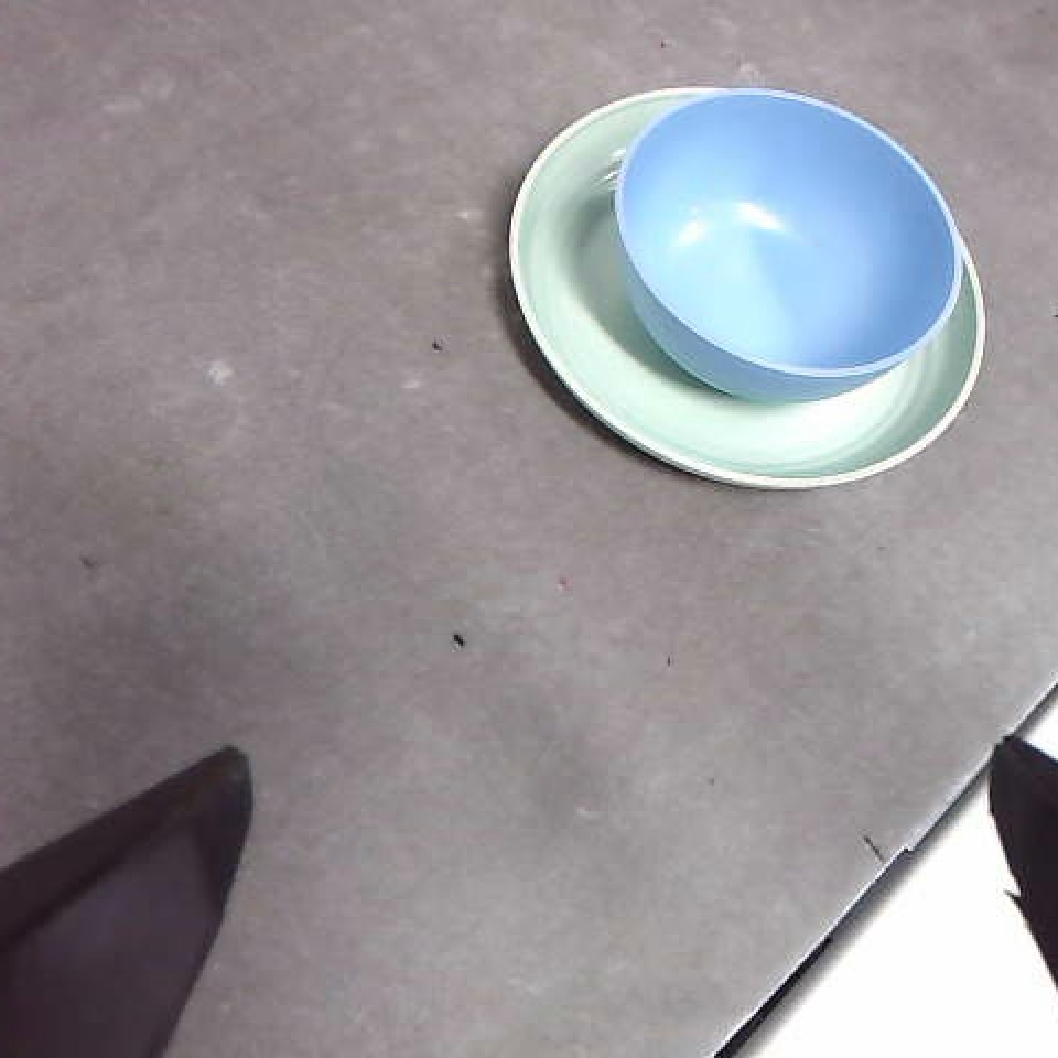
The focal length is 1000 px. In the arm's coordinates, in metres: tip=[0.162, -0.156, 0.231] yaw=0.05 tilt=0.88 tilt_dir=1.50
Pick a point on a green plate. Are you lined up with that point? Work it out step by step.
Green plate: pixel (856, 435)
Where the gripper would land if it went straight down: (527, 967)
Offset right in the image ≈ 0.123 m
Offset up in the image ≈ 0.197 m
Image right, in the arm's axes = (cos(yaw), sin(yaw)) = (cos(0.05), sin(0.05)) = (0.999, 0.050)
Image up, in the arm's axes = (-sin(yaw), cos(yaw)) = (-0.050, 0.999)
Move = offset right × image right + offset up × image up = 0.123 × (0.999, 0.050) + 0.197 × (-0.050, 0.999) = (0.113, 0.203) m
Target = tip + move = (0.162, -0.156) + (0.113, 0.203) = (0.275, 0.047) m
Length of the move = √(0.113² + 0.203²) = 0.232 m
Lined up (within 0.02 m)? 0.232 ≥ 0.02, so no
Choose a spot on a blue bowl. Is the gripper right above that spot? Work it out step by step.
Blue bowl: pixel (792, 243)
Where the gripper would land if it went straight down: (527, 967)
Offset right in the image ≈ 0.101 m
Offset up in the image ≈ 0.288 m
Image right, in the arm's axes = (cos(yaw), sin(yaw)) = (cos(0.05), sin(0.05)) = (0.999, 0.050)
Image up, in the arm's axes = (-sin(yaw), cos(yaw)) = (-0.050, 0.999)
Move = offset right × image right + offset up × image up = 0.101 × (0.999, 0.050) + 0.288 × (-0.050, 0.999) = (0.086, 0.293) m
Target = tip + move = (0.162, -0.156) + (0.086, 0.293) = (0.248, 0.137) m
Length of the move = √(0.086² + 0.293²) = 0.305 m
Lined up (within 0.02 m)? 0.305 ≥ 0.02, so no
